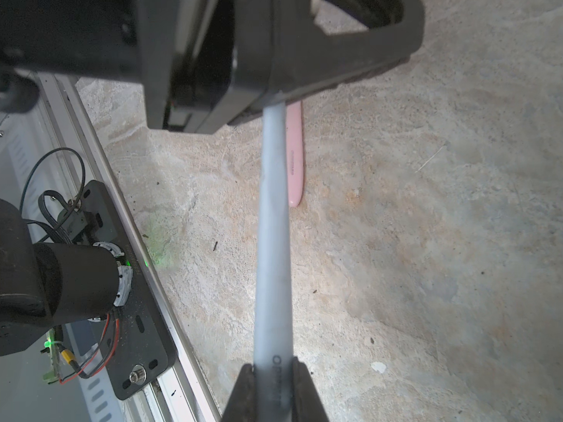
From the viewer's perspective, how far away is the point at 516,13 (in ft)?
0.612

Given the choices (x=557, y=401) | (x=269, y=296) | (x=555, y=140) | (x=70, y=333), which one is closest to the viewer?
(x=269, y=296)

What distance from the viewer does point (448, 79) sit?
7.58 inches

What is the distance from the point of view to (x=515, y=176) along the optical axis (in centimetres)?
17.0

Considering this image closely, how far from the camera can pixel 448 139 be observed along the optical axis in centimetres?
18.6

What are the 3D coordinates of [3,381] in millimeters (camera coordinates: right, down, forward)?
(-339, 193, 290)

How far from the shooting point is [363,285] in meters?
0.186

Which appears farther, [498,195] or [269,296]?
[498,195]

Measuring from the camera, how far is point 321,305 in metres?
0.193

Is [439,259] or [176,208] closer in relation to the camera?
[439,259]

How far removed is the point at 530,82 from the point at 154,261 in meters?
0.319

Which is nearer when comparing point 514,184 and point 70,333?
point 514,184

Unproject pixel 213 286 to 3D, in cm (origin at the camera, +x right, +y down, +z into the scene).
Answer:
(-6.1, 6.3, 22.4)

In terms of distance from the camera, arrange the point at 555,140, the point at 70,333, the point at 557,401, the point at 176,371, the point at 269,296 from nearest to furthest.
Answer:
the point at 269,296 → the point at 557,401 → the point at 555,140 → the point at 176,371 → the point at 70,333

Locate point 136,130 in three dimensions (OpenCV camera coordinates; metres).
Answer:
(-0.161, -0.083, 0.287)

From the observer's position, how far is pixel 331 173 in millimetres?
208

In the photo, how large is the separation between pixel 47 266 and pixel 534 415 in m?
0.332

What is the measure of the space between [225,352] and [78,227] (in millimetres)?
201

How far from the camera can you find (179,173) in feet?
0.842

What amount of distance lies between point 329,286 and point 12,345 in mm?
229

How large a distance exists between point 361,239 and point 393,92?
10.7cm

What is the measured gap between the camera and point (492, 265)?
165 millimetres

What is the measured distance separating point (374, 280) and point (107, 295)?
8.94 inches
